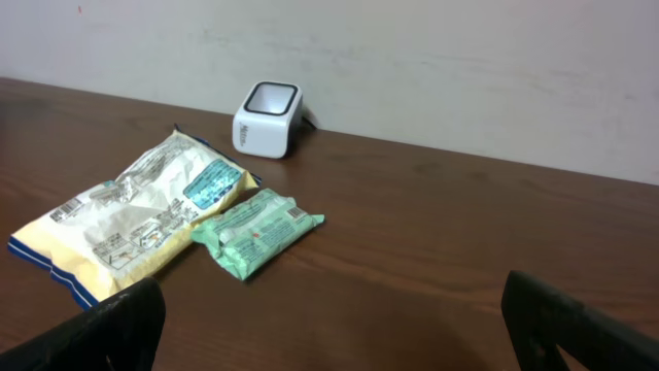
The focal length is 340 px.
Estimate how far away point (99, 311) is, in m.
0.073
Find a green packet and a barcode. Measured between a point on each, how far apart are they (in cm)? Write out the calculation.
Green packet: at (245, 235), depth: about 31.8 cm
Barcode: at (67, 209), depth: about 29.4 cm
Gap across the image: about 15.5 cm
Depth gap = 31.8 - 29.4 = 2.4 cm
Distance = sqrt(gap across the image^2 + depth gap^2) = sqrt(15.5^2 + 2.4^2) = 15.7 cm
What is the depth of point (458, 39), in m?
0.496
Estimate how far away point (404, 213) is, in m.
0.413
